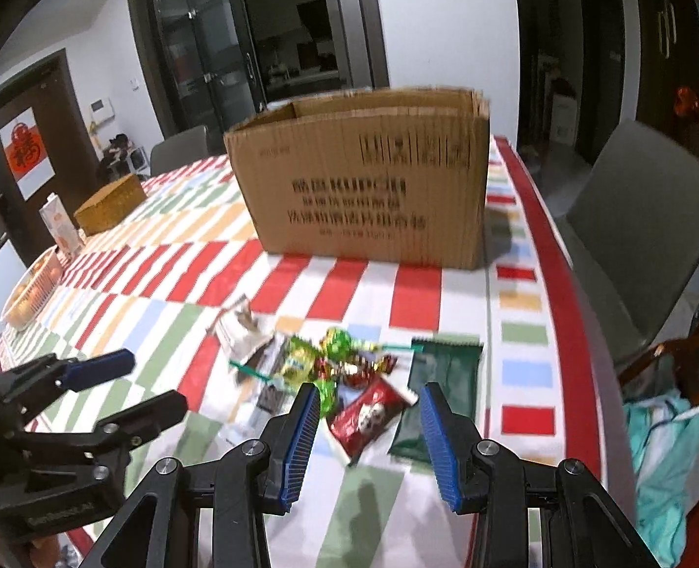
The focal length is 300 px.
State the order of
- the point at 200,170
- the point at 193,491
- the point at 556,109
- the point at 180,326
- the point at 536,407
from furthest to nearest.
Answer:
1. the point at 556,109
2. the point at 200,170
3. the point at 180,326
4. the point at 536,407
5. the point at 193,491

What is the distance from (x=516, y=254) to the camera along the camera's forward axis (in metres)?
0.28

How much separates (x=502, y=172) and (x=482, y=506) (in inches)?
19.09

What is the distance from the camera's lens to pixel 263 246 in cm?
33.7

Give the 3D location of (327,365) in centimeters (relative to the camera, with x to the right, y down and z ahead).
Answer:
(-1.6, 5.7, 20.7)

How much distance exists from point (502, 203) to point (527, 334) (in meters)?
0.21

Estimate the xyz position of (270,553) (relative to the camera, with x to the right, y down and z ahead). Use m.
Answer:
(-0.052, 0.160, 0.124)

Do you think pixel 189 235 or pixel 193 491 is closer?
pixel 193 491

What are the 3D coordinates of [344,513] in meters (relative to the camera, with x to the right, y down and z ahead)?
(-0.006, 0.136, 0.143)

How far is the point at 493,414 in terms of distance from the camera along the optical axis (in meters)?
0.17

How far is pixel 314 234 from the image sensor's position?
0.30m

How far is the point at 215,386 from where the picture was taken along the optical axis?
0.744 feet

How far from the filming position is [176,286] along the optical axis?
13.53 inches

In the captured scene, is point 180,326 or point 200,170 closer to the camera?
point 180,326

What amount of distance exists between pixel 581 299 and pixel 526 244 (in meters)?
0.09

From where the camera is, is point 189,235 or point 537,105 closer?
point 189,235

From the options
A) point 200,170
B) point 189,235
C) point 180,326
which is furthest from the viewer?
point 200,170

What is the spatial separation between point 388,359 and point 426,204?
0.410 feet

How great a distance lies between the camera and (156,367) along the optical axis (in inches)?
9.91

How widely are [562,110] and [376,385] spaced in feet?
11.75

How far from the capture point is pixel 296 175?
0.25 metres

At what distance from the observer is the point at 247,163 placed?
0.26m
